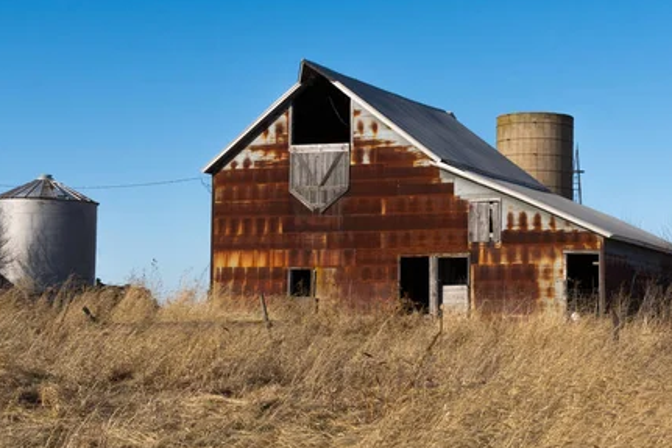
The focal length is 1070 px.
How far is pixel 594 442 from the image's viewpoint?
701 cm

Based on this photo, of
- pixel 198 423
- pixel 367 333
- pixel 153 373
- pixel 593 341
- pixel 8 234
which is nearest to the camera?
pixel 198 423

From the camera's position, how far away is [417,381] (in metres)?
10.9

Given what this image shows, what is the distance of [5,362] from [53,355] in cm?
122

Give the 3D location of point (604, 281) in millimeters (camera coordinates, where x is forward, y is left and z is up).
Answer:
(22847, -5798, -1248)

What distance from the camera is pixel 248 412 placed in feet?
31.6

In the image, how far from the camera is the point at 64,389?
10.8 metres

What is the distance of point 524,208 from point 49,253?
1838 centimetres

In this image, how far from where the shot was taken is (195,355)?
12.9 m

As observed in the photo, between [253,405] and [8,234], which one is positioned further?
[8,234]

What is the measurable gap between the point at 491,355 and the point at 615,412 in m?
5.18

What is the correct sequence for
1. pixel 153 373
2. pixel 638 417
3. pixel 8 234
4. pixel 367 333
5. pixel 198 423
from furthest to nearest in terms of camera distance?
1. pixel 8 234
2. pixel 367 333
3. pixel 153 373
4. pixel 198 423
5. pixel 638 417

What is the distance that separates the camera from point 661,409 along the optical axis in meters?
7.63

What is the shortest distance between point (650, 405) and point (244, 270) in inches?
721

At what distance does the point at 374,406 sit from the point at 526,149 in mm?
26906

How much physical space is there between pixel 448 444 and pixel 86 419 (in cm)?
354

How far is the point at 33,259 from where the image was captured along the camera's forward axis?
35363 mm

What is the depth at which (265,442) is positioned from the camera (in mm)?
8521

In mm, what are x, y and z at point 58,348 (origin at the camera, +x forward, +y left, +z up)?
(13292, 3403, -1532)

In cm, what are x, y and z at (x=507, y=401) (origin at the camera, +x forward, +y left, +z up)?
(914, -148, -153)

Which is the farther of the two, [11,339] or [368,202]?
[368,202]

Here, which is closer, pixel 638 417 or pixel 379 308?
pixel 638 417

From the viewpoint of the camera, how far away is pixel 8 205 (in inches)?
1410
